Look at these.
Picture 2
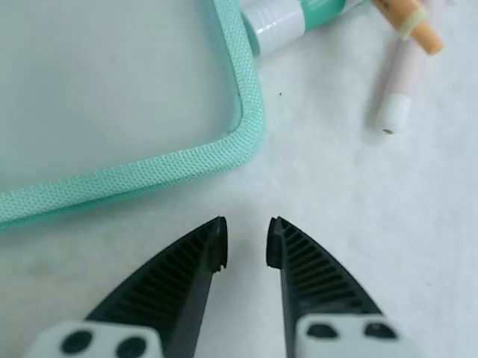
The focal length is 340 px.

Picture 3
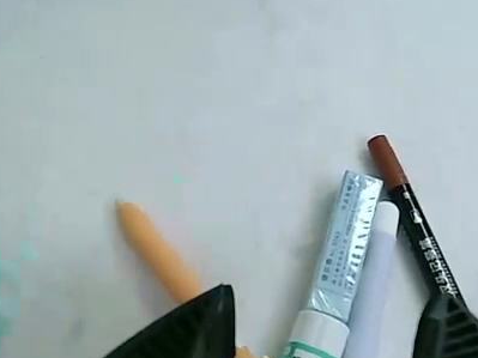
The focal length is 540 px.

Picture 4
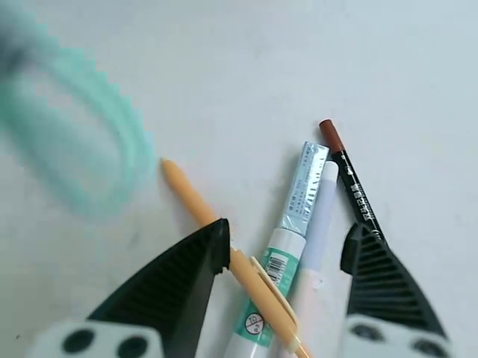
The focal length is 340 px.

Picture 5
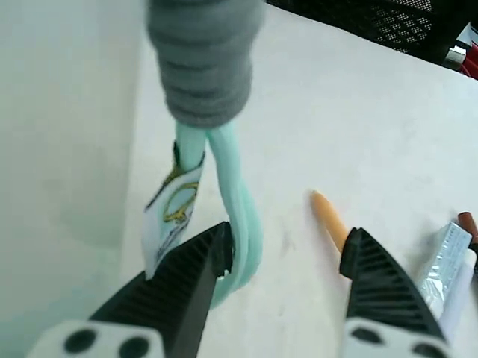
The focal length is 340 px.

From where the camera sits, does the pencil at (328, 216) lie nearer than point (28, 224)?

nope

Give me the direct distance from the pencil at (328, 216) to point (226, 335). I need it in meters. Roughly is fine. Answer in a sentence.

They're about 0.10 m apart.

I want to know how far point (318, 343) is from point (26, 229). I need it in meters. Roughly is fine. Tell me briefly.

About 0.17 m, straight-line.

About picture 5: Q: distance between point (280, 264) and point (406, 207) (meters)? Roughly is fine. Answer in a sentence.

It comes to 0.11 m.

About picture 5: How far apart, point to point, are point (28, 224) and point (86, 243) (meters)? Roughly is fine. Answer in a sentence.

I get 0.03 m.

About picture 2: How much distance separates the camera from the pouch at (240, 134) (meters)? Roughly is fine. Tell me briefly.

0.16 m or so.

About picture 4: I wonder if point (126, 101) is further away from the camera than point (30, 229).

yep

